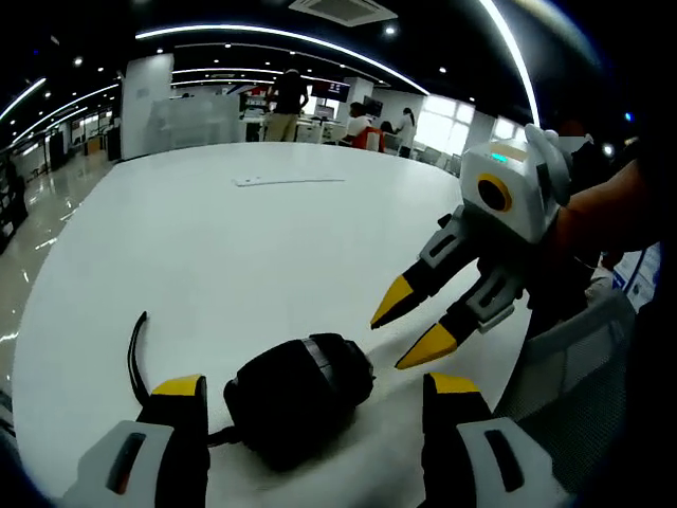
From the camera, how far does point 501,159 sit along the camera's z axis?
102 millimetres

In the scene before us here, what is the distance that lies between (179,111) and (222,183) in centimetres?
77.8

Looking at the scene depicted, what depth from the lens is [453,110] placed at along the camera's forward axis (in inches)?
162.00

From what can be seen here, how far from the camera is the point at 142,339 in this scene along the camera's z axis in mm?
154

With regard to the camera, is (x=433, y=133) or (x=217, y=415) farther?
(x=433, y=133)

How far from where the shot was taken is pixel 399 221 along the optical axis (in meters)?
0.405

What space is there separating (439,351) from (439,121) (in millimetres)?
6591

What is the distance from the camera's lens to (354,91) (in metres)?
5.021

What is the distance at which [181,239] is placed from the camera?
0.272 metres

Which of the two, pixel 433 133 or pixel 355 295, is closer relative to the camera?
pixel 355 295

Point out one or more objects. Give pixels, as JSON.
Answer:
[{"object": "case", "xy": [302, 398]}]

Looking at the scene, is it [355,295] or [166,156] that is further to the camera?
[166,156]

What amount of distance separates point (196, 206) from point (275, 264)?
0.723 ft

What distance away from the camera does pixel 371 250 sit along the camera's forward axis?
0.318 metres

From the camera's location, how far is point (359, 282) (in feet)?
0.865

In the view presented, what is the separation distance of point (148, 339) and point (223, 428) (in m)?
0.114

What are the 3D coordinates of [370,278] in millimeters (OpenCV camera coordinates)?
(50, 14, 270)

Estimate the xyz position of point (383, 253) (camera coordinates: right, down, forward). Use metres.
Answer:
(0.077, -0.020, 0.315)
